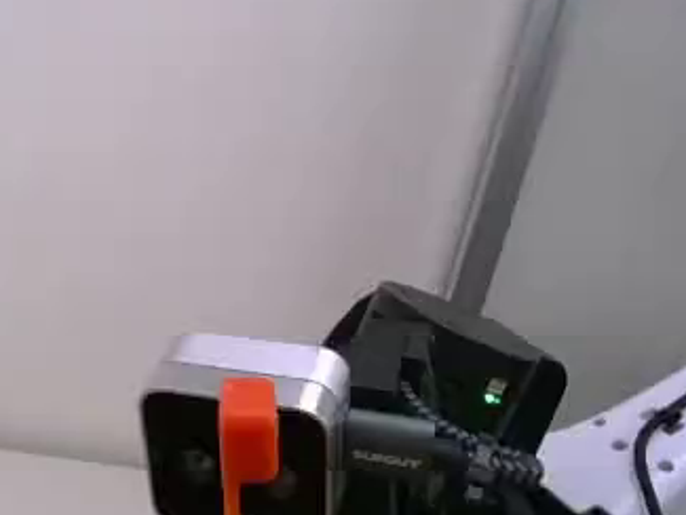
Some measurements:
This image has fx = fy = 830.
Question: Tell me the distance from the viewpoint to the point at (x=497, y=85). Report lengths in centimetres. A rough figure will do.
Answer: 93 centimetres

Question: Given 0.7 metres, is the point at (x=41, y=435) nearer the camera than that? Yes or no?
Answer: No

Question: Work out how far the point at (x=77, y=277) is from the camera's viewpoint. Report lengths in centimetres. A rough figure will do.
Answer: 88 centimetres

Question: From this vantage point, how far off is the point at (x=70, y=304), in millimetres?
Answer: 890 millimetres

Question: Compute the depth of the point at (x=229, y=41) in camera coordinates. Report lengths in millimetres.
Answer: 849 millimetres

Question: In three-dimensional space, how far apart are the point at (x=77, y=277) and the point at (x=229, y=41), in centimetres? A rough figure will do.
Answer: 30 centimetres

